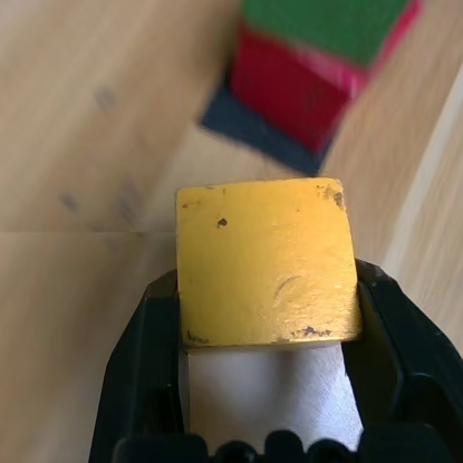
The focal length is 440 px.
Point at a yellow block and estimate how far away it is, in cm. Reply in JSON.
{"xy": [267, 262], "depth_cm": 10.3}
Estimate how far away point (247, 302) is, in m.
0.10
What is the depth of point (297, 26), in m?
0.14
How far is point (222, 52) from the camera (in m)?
0.18
